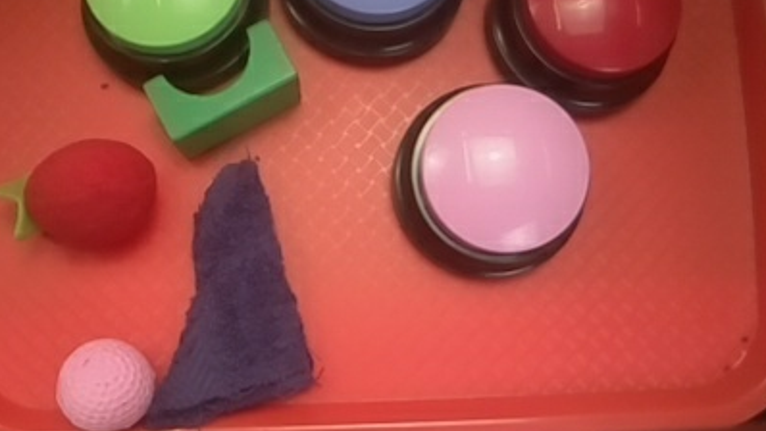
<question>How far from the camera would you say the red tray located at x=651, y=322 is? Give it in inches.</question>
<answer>11.4 in.</answer>
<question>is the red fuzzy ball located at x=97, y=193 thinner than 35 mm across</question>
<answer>no</answer>
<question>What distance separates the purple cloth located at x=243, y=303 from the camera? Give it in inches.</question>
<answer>It's about 11.0 in away.</answer>
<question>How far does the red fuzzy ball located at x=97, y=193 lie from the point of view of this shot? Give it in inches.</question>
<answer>About 10.1 in from the camera.</answer>
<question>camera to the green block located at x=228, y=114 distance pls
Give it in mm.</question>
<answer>Its depth is about 272 mm.</answer>
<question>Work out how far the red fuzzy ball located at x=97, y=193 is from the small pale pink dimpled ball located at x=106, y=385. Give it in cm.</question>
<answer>Best guess: 7.9 cm.</answer>
